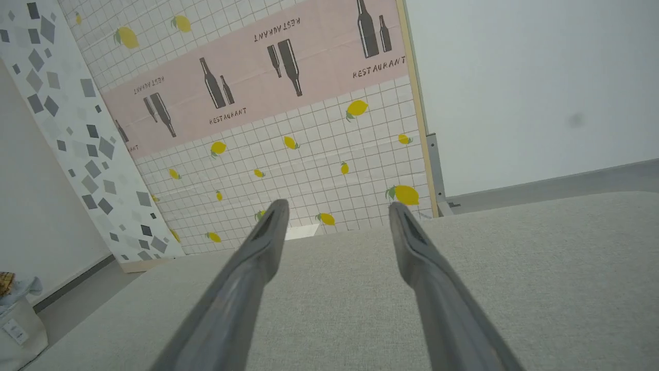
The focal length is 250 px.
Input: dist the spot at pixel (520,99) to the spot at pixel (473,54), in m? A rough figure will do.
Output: Looks like 0.23 m.
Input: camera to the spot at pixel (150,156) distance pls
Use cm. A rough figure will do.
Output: 111 cm or so.
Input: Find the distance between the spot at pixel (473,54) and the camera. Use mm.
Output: About 876 mm from the camera.
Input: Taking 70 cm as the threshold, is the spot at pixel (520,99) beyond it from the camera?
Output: Yes.
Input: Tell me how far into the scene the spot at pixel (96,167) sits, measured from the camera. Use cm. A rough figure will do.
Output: About 120 cm.
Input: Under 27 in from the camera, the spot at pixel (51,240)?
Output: No.
